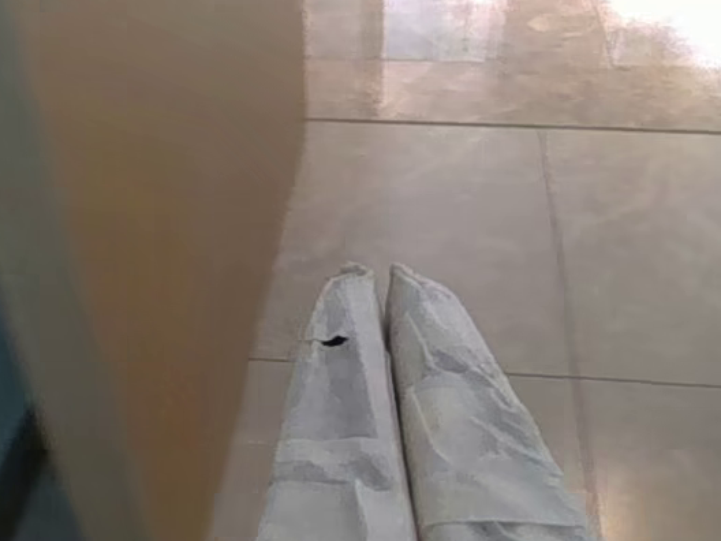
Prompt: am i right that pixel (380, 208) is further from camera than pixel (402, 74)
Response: no

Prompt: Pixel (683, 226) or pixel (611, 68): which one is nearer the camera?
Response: pixel (683, 226)

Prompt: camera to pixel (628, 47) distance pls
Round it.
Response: 6 feet

